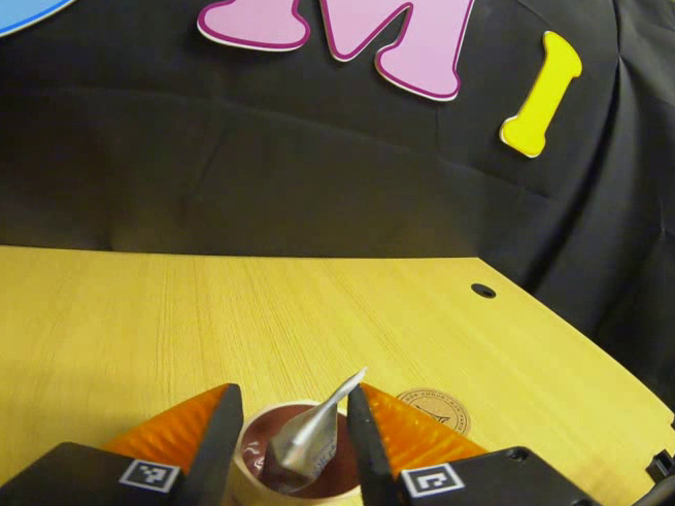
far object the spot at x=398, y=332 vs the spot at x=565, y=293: The spot at x=565, y=293.
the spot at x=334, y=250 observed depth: 53.5 cm.
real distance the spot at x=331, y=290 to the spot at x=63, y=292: 36.2 cm.
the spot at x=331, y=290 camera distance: 47.1 cm.
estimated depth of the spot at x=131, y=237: 38.8 cm.
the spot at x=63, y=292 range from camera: 29.0 cm.
